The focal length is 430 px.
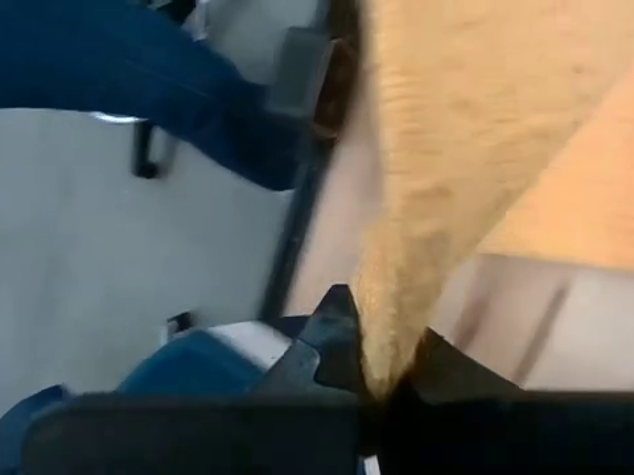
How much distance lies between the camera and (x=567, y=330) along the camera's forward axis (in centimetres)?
22.0

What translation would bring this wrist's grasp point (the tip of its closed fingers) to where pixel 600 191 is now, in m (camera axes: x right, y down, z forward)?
(0.127, -0.041, 0.096)

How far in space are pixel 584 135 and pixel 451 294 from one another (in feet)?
0.341

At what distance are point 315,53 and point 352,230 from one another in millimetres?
102

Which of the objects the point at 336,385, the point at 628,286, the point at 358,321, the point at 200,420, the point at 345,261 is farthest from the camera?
the point at 345,261

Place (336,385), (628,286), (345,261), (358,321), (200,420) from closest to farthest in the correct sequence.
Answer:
1. (200,420)
2. (336,385)
3. (358,321)
4. (628,286)
5. (345,261)

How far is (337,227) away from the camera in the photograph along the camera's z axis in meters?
0.260

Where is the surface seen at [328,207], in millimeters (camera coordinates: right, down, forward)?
(7, -18, 260)

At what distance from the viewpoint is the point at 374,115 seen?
240mm

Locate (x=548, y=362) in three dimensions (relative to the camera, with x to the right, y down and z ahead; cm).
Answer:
(12.2, 6.6, 22.5)

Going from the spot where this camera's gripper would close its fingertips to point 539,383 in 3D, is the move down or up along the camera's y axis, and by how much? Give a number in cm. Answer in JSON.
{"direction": "down", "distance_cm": 5.9}

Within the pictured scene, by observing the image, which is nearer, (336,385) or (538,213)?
(336,385)

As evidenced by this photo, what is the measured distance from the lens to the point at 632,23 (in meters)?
0.193

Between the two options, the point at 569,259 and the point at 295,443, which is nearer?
the point at 295,443

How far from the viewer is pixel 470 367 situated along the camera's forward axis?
0.066m

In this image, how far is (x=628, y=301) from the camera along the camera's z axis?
0.681 feet

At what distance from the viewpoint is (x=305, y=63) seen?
20.1 centimetres

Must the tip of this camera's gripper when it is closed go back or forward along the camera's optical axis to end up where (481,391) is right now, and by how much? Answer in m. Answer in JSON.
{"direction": "back", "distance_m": 0.051}

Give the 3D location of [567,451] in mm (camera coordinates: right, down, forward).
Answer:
(21, 18, 35)

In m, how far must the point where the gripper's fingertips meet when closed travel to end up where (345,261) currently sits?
0.153

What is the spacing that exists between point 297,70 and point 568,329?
0.188 metres

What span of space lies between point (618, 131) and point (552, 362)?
4.70 inches

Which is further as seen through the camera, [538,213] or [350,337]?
[538,213]

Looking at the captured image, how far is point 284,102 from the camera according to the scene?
8.03 inches

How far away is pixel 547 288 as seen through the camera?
0.221 meters

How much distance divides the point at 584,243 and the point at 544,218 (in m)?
0.022

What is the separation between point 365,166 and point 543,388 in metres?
0.155
